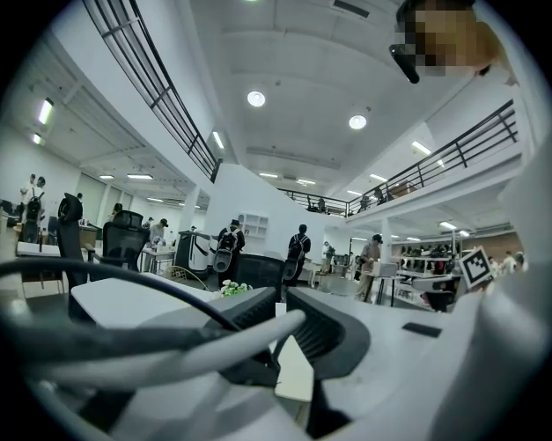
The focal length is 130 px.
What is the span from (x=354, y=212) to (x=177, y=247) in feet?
22.802

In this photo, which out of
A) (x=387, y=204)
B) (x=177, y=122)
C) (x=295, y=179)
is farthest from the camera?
(x=295, y=179)

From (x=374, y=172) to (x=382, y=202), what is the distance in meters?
2.577

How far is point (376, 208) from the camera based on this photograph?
12.704 feet

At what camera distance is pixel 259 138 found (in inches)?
231.00

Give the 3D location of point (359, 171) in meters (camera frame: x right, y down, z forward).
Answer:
(4.084, -2.424, 5.612)

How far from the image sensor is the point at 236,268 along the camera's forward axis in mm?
1222

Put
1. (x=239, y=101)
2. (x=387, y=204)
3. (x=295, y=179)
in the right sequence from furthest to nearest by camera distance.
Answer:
1. (x=295, y=179)
2. (x=239, y=101)
3. (x=387, y=204)

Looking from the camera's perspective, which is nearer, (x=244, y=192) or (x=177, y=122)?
(x=177, y=122)

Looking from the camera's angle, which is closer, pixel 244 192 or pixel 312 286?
pixel 312 286

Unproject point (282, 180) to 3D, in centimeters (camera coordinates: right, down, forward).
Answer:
(39.9, -259.8, 844.1)

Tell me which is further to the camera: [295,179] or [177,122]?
[295,179]

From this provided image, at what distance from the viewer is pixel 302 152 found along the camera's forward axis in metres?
6.294

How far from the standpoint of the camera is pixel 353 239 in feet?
20.140

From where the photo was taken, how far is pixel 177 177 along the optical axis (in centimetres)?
349.1

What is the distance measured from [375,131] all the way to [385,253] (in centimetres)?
443.2

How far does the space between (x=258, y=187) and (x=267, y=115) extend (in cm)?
312.8

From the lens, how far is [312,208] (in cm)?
626.7

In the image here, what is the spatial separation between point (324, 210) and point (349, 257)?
2719 mm

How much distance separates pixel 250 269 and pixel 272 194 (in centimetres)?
331.3

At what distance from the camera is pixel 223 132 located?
175.33 inches

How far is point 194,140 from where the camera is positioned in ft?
9.795

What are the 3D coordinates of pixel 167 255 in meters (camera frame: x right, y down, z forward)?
(-2.552, 0.830, 2.577)
